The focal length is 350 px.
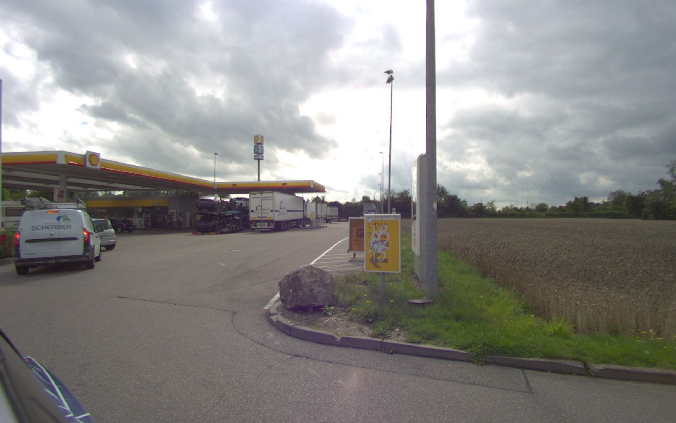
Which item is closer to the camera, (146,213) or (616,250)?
(616,250)

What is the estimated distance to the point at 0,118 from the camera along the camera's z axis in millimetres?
14327

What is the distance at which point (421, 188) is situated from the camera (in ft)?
22.6

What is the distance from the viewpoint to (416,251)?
7.54 metres

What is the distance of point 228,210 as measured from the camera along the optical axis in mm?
37451

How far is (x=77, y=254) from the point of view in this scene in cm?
1009

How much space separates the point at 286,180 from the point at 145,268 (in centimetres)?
3299

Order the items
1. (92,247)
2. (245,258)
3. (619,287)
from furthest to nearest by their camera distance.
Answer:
(245,258)
(92,247)
(619,287)

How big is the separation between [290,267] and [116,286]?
15.1 feet

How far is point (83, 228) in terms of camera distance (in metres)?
10.3

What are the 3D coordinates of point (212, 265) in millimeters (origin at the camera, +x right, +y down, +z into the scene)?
(-3758, 1697, 11000)

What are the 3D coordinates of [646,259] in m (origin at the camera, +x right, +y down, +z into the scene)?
(7.09, 1.08, 7.93)

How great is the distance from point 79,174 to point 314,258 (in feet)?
84.4

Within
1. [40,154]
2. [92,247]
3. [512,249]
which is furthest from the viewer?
[40,154]

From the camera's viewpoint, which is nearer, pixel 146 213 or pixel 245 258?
pixel 245 258

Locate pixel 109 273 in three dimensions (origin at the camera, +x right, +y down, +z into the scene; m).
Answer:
(-6.20, 1.70, 9.73)

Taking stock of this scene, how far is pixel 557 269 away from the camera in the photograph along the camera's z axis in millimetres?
7022

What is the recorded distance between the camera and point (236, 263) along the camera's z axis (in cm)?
1174

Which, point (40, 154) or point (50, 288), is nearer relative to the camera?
point (50, 288)

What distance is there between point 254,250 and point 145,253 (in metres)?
4.97

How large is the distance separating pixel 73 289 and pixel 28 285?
1501 millimetres

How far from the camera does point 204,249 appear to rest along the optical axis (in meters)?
17.1

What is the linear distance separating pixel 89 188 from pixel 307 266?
39544 millimetres
